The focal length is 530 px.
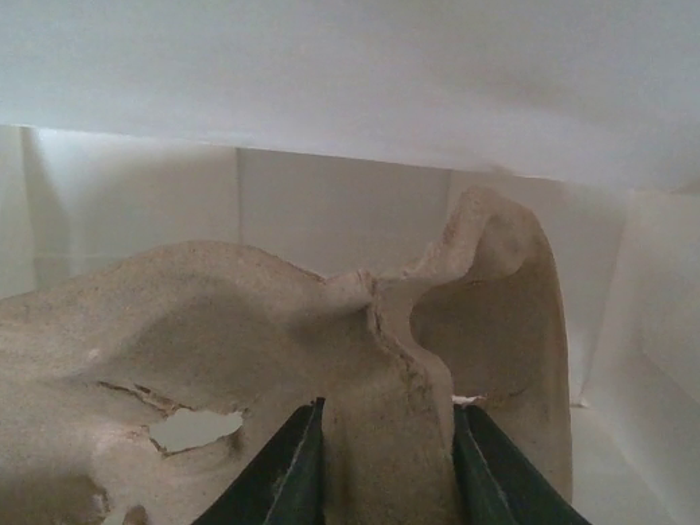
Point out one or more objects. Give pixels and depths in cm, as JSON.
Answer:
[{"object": "carrier", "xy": [220, 315], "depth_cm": 9.4}]

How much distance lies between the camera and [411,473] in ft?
0.258

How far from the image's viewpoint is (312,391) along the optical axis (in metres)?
0.095

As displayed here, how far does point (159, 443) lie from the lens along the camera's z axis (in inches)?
4.71

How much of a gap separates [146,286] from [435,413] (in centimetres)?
5.4

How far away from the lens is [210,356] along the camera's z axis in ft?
0.327

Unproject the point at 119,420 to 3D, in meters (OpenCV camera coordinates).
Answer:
(-0.048, 0.033, 0.113)

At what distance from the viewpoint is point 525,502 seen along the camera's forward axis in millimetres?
61

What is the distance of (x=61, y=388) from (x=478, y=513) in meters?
0.078

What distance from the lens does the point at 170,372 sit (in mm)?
101

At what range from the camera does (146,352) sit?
3.81 inches

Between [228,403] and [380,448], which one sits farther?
[228,403]

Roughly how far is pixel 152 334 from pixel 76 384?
0.019m

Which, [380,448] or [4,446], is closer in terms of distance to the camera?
[380,448]

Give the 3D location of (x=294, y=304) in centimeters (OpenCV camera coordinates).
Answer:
(-0.9, 0.7, 8.8)

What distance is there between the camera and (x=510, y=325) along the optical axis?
0.112 metres
